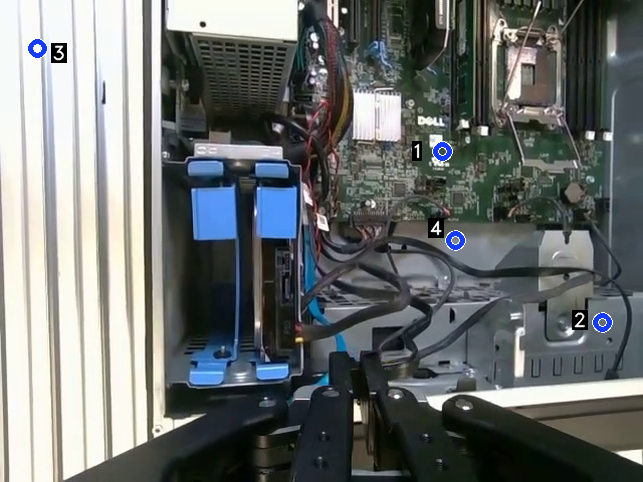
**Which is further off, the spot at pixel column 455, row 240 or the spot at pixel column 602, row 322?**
The spot at pixel column 455, row 240 is the more distant one.

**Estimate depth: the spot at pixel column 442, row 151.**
The spot at pixel column 442, row 151 sits about 36.6 cm away.

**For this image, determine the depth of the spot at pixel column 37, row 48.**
31.6 cm from the camera.

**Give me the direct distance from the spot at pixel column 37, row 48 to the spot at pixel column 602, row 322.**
Estimated: 50.0 cm.

